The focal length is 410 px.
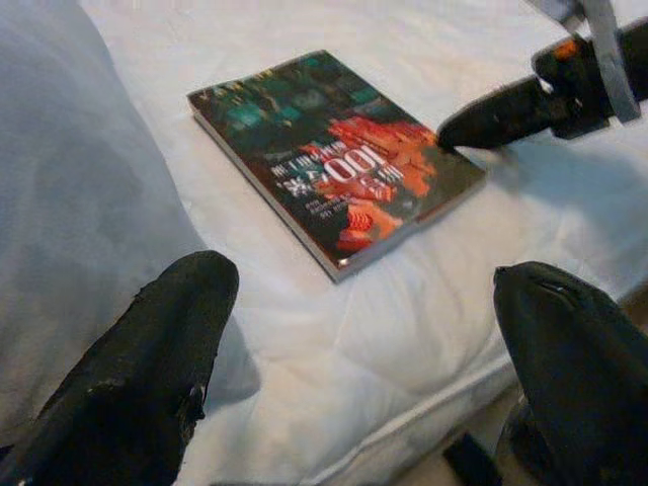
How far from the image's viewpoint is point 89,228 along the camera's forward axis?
0.15m

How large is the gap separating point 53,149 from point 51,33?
8.7cm

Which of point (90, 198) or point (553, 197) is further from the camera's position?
point (553, 197)

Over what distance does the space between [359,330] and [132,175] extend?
0.536ft

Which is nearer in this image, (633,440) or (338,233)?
(633,440)

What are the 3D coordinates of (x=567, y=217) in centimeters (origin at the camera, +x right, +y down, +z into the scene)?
(19.2, -2.2, 33.4)

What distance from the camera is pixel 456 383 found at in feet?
0.99

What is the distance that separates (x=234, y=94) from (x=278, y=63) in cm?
8.3

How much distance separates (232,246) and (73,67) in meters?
0.14

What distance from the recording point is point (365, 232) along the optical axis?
0.915 ft

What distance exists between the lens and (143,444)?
6.4 centimetres

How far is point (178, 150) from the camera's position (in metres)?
0.33

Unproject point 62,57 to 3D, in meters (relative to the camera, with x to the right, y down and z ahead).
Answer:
(-0.121, -0.085, 0.187)

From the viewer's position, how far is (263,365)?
0.814 feet

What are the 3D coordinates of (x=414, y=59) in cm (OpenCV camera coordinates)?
(8.8, -18.9, 42.3)

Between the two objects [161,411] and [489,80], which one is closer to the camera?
[161,411]

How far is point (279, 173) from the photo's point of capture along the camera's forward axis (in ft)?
1.00

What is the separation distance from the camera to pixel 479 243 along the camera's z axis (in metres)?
0.31

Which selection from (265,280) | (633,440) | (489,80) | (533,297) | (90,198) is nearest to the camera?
(633,440)

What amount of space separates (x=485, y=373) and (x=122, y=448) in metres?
0.30

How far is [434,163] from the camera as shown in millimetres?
324

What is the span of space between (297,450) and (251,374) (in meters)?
0.05

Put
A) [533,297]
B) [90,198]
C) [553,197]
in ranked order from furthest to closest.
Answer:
[553,197], [90,198], [533,297]
